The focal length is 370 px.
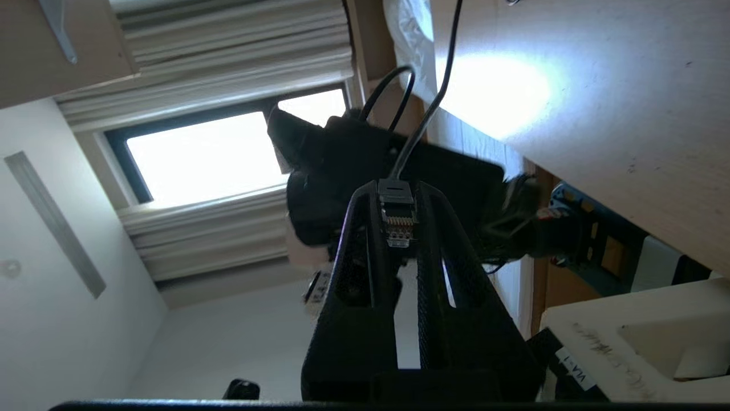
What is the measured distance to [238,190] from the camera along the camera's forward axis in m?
3.28

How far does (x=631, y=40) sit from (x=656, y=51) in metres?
0.04

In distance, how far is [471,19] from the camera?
2.608ft

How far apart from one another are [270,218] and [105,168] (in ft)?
4.49

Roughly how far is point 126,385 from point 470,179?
11.360ft

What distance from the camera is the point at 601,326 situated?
1.071ft

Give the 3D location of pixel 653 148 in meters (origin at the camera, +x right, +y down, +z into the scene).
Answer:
(0.315, -0.064, 0.402)

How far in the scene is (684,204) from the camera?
0.38 metres

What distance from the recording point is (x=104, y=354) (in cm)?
258.4

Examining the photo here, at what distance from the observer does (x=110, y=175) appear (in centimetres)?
301.5

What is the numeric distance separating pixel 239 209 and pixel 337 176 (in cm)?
322.2

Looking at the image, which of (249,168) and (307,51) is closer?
(307,51)

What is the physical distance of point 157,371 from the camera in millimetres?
2881

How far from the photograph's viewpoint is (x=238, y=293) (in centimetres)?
356.1

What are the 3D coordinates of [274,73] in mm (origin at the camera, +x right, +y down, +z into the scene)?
(-689, -1001, 2766)

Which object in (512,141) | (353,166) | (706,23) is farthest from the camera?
(512,141)

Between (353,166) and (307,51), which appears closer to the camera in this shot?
(353,166)

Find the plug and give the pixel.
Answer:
[397, 220]
